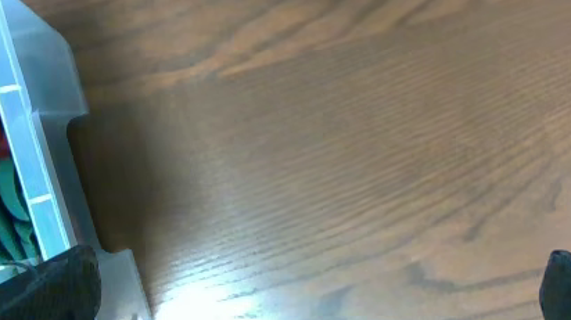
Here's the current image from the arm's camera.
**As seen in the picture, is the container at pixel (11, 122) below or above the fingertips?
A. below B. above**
B

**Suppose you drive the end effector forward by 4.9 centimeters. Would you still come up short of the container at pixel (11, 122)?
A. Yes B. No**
A

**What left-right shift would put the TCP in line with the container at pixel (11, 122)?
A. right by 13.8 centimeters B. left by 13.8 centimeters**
B

